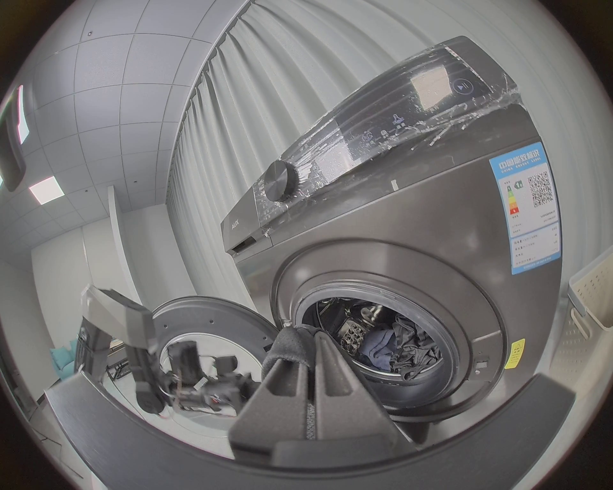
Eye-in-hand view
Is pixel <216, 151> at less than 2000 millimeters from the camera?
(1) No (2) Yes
(2)
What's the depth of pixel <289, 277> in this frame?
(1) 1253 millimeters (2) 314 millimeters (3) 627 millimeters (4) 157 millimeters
(2)
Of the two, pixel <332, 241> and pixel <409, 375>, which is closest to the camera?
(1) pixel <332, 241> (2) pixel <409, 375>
(1)
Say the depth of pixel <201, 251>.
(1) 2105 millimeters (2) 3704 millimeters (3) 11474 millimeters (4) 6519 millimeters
(1)
